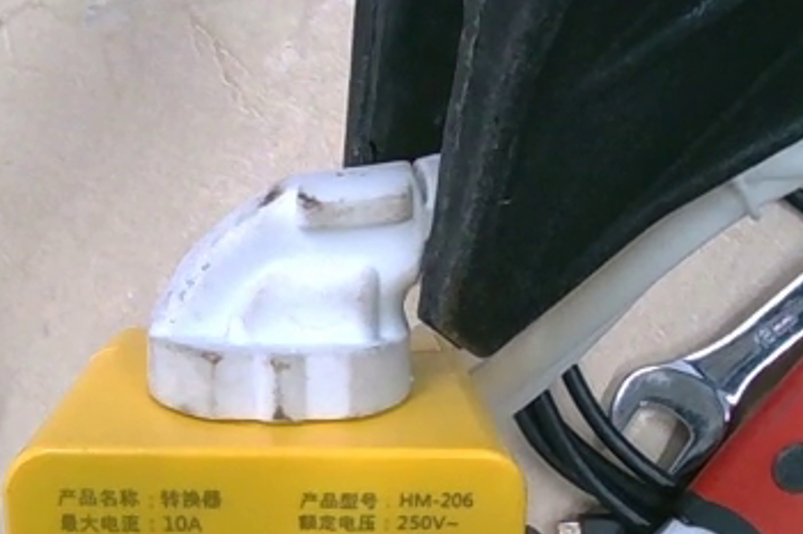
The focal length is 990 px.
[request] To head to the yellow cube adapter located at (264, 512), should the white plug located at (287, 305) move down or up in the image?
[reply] down
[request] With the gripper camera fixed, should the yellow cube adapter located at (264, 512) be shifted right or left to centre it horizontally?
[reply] right
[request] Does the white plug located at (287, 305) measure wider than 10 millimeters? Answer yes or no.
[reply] yes
